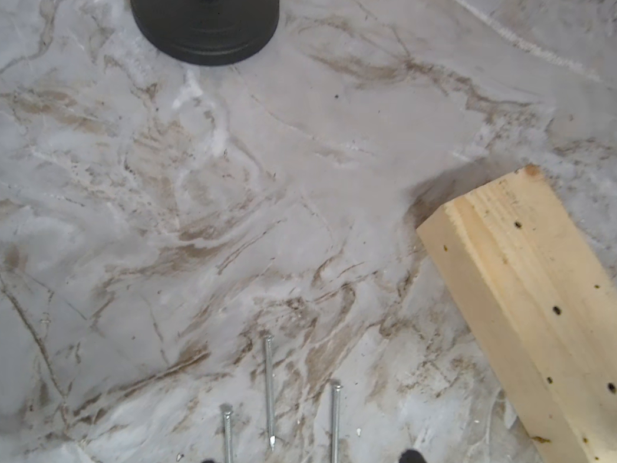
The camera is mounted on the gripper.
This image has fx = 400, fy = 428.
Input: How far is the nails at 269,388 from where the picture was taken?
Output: 226 mm
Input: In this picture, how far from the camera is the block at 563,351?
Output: 226 mm
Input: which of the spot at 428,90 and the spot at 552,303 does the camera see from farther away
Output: The spot at 428,90
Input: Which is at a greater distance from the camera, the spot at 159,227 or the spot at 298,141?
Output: The spot at 298,141
